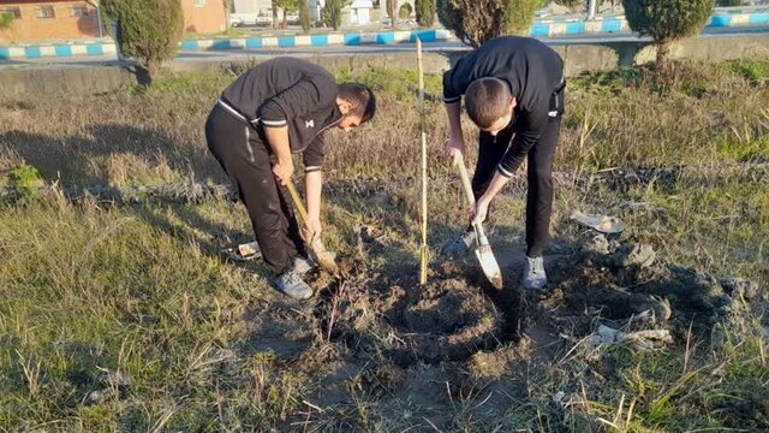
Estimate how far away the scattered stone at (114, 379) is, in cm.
253.3
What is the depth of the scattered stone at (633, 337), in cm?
261.5
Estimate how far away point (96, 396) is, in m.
2.430
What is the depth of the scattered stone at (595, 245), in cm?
343.0
